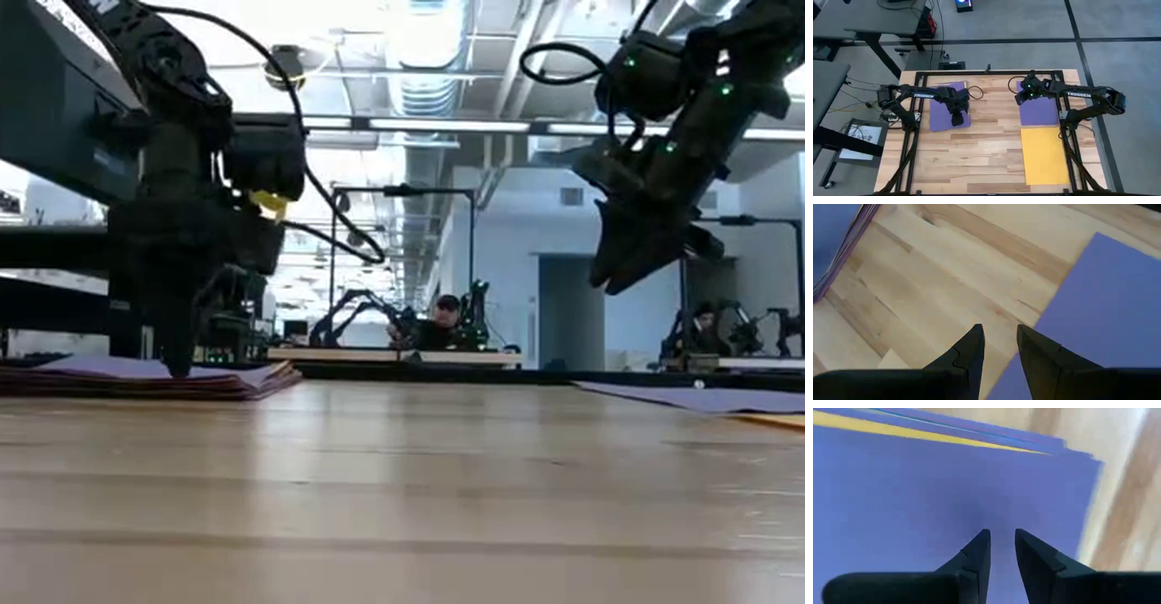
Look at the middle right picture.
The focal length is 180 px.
The purple sheet @ (1107, 302) sideways from the fingers: how far?
Right by 0.119 m.
What is the remaining forward travel for the fingers to reach the purple sheet @ (1107, 302)?
0.082 m.
